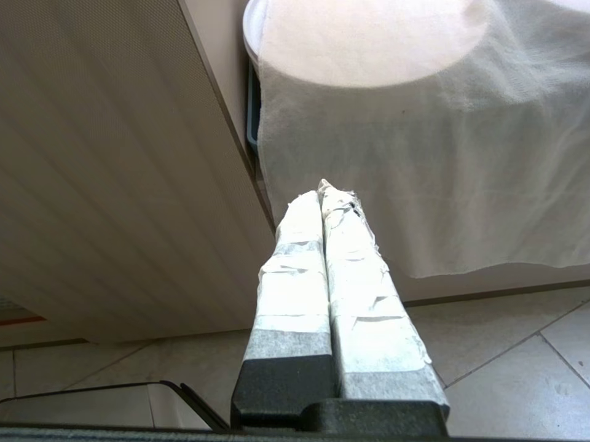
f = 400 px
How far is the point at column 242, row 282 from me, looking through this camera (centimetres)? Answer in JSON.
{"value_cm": 53.0}
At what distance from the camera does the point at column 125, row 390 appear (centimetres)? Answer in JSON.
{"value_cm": 44.4}
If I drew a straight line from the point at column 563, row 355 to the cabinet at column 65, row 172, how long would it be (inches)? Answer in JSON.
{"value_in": 28.2}
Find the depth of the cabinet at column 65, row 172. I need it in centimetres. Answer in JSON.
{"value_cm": 33.5}
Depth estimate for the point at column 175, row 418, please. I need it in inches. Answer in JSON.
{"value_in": 17.1}
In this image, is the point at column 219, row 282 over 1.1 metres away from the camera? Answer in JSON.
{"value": false}
